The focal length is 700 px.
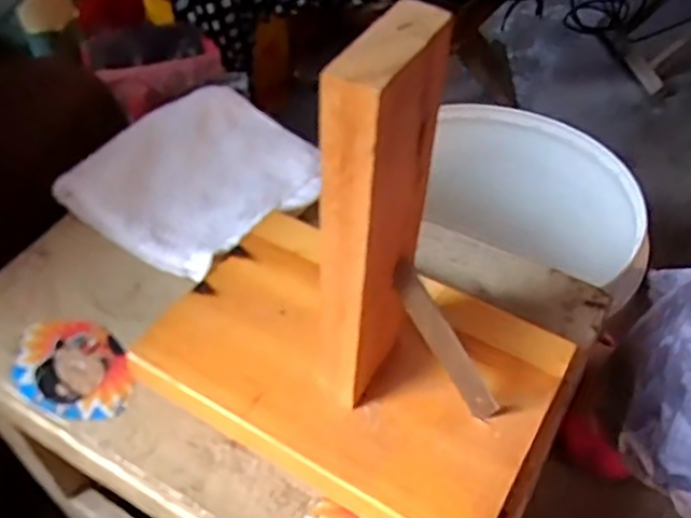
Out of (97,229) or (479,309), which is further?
(97,229)

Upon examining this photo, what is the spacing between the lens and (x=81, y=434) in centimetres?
38.0

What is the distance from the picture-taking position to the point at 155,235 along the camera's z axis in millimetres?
457

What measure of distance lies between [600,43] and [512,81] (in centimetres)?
23.4

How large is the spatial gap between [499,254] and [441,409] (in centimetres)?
14.8

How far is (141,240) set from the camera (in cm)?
45.1

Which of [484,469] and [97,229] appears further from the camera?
[97,229]

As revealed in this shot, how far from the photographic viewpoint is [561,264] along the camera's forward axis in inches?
33.18

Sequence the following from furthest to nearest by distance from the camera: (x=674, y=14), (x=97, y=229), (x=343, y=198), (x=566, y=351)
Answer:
(x=674, y=14) > (x=97, y=229) > (x=566, y=351) > (x=343, y=198)

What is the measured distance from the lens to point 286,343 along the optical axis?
0.39 metres

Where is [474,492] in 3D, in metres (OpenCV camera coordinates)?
(0.061, 0.111, 0.330)

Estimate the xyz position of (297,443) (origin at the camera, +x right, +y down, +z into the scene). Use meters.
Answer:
(-0.024, 0.092, 0.345)

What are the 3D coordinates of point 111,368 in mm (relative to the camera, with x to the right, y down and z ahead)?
(-138, 65, 407)

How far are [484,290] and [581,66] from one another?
1196 millimetres

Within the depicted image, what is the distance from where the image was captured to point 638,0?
4.385 ft

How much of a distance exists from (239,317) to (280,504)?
109 mm

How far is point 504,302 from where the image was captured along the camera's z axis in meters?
0.45

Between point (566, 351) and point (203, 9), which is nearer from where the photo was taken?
point (566, 351)

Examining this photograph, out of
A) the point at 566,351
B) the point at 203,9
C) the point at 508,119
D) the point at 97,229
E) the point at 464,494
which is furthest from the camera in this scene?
the point at 203,9

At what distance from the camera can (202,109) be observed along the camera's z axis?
539 mm

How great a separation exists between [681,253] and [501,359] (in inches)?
33.30

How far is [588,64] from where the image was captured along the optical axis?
1.48 m

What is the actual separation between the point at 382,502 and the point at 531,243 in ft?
1.88
